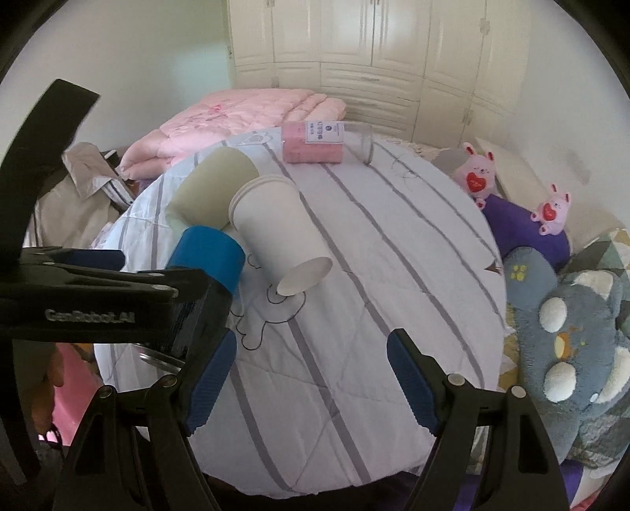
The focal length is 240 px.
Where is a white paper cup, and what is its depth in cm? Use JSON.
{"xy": [267, 213], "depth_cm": 19.3}
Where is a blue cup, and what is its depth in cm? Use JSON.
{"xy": [208, 249], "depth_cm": 17.4}
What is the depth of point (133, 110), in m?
1.59
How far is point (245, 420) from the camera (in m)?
0.15
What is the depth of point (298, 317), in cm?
20.0
